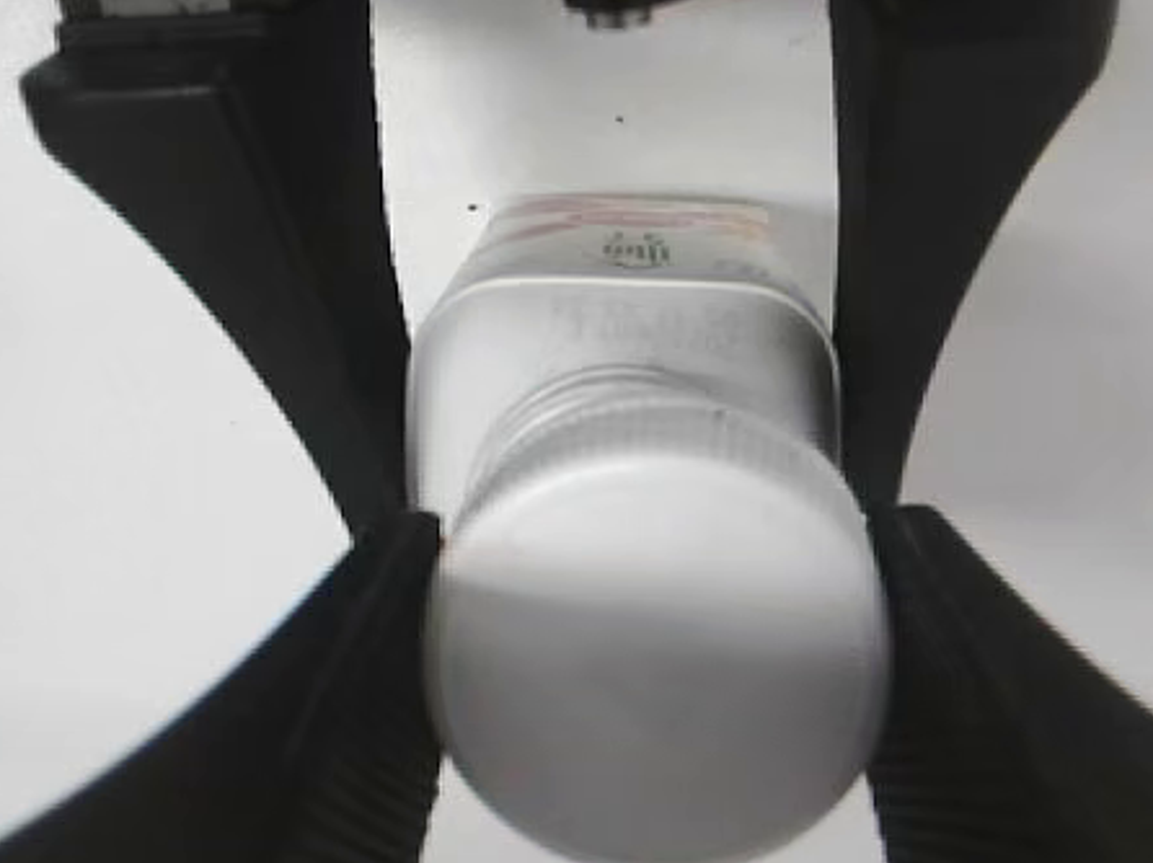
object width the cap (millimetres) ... 38
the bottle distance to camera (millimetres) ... 160
